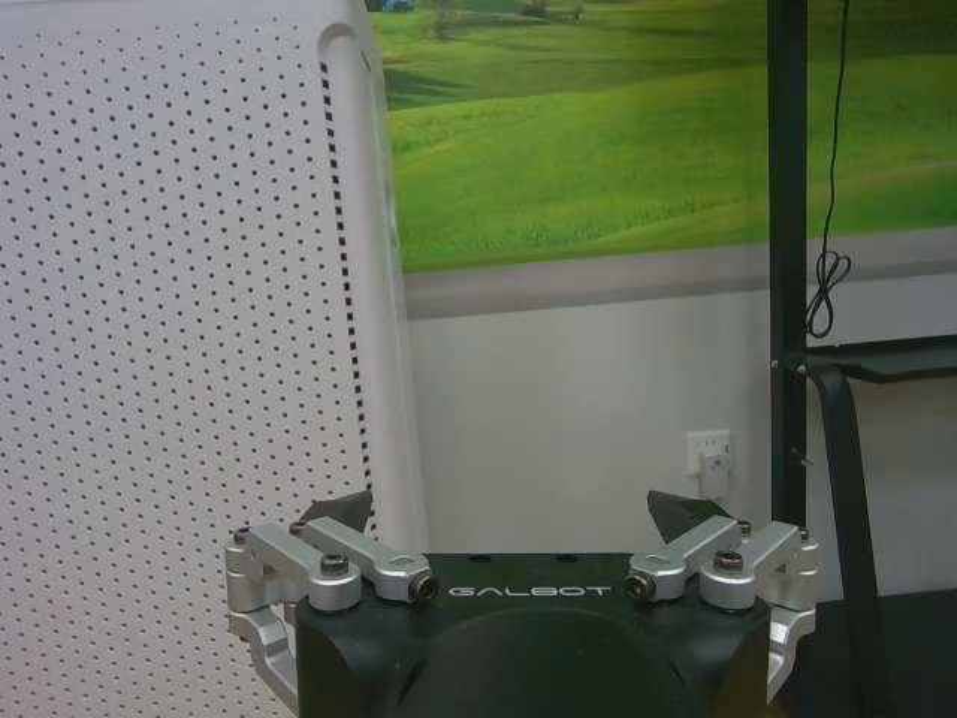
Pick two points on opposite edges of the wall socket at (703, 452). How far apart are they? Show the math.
True size ~ 8.0 cm
Edges: (687, 452), (730, 452)
Size in pixels = 730 - 687 = 43 px
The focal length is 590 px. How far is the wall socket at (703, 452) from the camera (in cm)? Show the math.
Distance from the camera = focal length * true size / size in pixels = 590 * 8.0 / 43 = 109.8 cm
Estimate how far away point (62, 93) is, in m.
0.514
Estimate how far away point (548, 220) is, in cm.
105.3
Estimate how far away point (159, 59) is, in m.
0.512
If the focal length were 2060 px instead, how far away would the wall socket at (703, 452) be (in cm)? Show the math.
Distance from the camera = focal length * true size / size in pixels = 2060 * 8.0 / 43 = 383.3 cm
